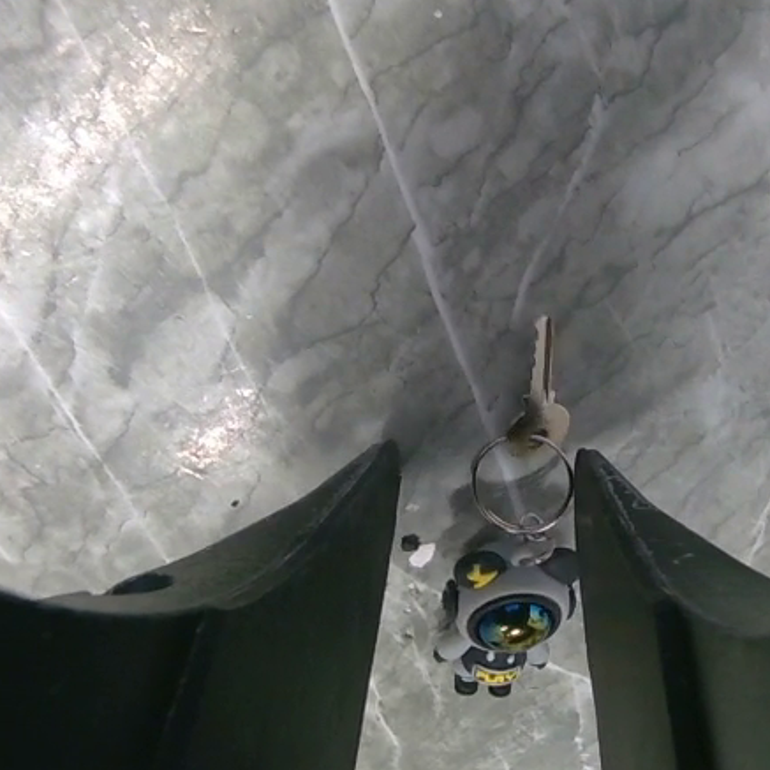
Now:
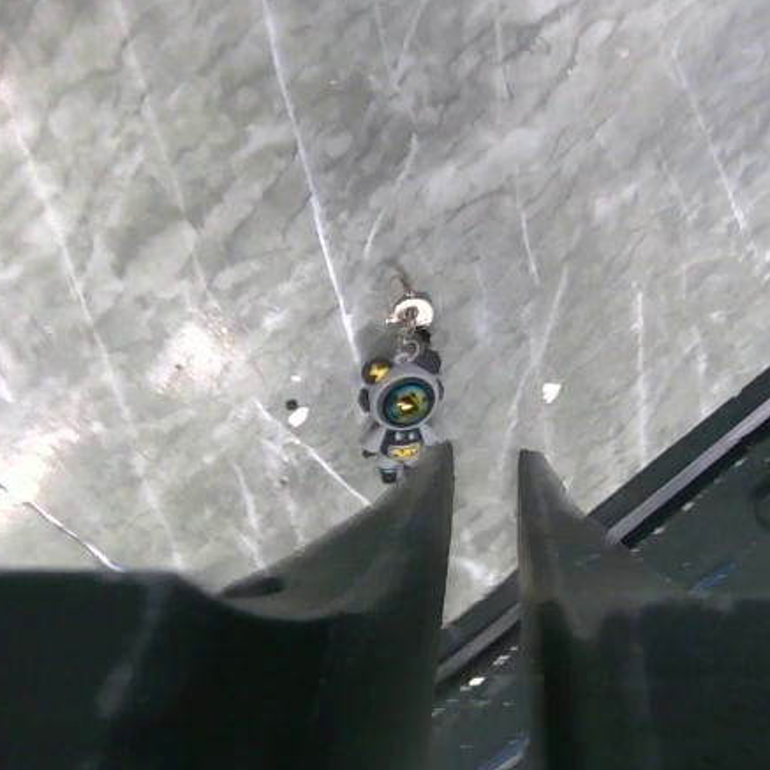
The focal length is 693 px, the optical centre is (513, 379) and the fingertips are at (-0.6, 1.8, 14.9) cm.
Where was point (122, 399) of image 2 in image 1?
[163, 550]
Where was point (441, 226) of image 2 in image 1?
[648, 258]
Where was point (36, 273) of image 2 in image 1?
[0, 394]
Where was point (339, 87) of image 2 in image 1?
[451, 22]
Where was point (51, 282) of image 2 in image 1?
[26, 404]
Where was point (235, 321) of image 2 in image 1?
[309, 436]
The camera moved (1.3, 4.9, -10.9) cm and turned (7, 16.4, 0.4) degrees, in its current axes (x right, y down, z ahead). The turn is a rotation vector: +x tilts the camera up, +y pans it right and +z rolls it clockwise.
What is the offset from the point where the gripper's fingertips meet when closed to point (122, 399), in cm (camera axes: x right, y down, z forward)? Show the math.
Match in image 1: (163, 550)
Lens distortion: small
Corrected for the turn = (163, 550) rotated by (-7, -16.4, -0.4) degrees = (-162, 700)
Shift in y = 700 - 399 = 301 px
Pixels from centre = 700 - 379 = 321 px
Depth = (focal length · move down - pixels from centre · move ahead) / shift = (693 · 4.9 - 321 · (-10.9)) / 301 = (3395.7 - (-3498.9)) / 301 = 6894.6 / 301 = 22.9 cm
Right of the camera ≈ -13.1 cm
Down from the camera ≈ 0.6 cm
Offset = (right, down, depth) - fingertips = (-13.1, 0.6, 22.9) - (-0.6, 1.8, 14.9) = (-12.5, -1.2, 8.0) cm
Between the fingers? no
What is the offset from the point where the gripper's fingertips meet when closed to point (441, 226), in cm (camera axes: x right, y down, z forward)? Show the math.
Match in image 1: (648, 258)
Lens distortion: small
Corrected for the turn = (648, 258) rotated by (-7, -16.4, -0.4) degrees = (447, 345)
Shift in y = 345 - 226 = 119 px
Pixels from centre = 345 - 379 = -34 px
Depth = (focal length · move down - pixels from centre · move ahead) / shift = (693 · 4.9 - (-34) · (-10.9)) / 119 = (3395.7 - 370.6) / 119 = 3025.1 / 119 = 25.4 cm
Right of the camera = (x - centre x) · depth / focal length = (441 - 513) · 25.4 / 693 = -2.6 cm
Down from the camera = (y - centre y) · depth / focal length = (226 - 379) · 25.4 / 693 = -5.6 cm
Offset = (right, down, depth) - fingertips = (-2.6, -5.6, 25.4) - (-0.6, 1.8, 14.9) = (-2.0, -7.4, 10.5) cm
Between the fingers? no
